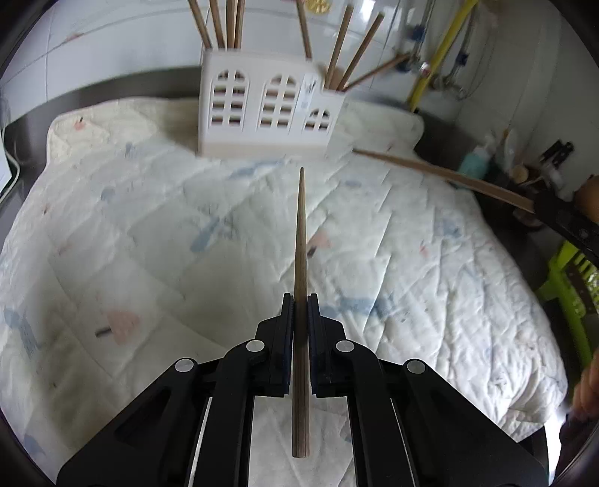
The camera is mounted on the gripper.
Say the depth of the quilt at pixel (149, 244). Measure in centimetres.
16.1 centimetres
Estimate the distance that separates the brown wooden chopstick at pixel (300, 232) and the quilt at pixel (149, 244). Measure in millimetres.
125 millimetres
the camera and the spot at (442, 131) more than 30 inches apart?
no
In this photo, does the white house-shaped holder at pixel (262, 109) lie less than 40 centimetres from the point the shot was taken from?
yes
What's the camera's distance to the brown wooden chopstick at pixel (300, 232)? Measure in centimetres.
16.2 centimetres
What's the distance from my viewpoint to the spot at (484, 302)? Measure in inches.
7.9 inches
